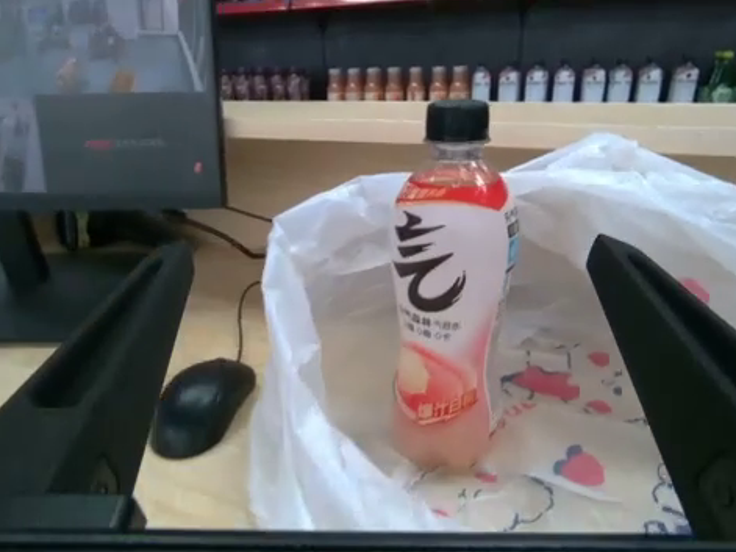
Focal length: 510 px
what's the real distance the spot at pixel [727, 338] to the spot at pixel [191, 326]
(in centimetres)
45.8 cm
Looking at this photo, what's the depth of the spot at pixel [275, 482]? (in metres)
0.264 m
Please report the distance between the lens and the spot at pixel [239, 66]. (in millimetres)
2109 mm
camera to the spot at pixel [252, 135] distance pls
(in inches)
18.1 in
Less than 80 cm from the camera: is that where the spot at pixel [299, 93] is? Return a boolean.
false
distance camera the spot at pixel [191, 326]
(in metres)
0.483 m
